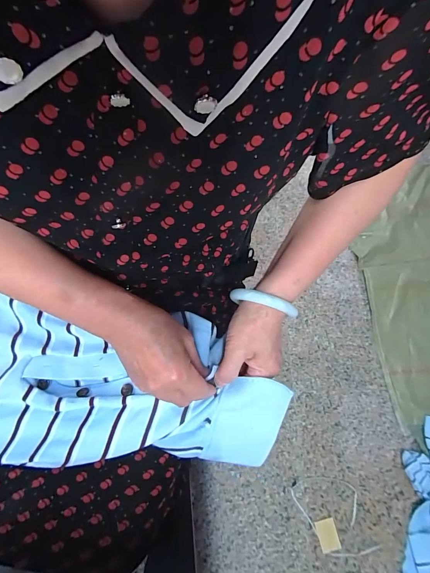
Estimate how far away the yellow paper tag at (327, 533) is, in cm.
82.4
